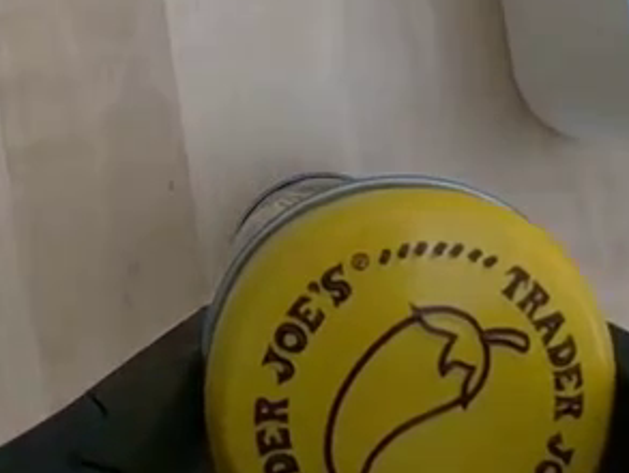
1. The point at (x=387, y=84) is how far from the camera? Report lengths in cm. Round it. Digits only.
19
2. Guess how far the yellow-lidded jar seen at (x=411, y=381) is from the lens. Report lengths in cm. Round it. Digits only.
8
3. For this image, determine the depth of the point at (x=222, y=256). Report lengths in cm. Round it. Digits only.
19
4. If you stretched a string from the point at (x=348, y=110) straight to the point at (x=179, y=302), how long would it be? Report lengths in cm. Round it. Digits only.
7
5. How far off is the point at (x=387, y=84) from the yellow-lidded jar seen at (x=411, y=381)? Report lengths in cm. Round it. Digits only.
13
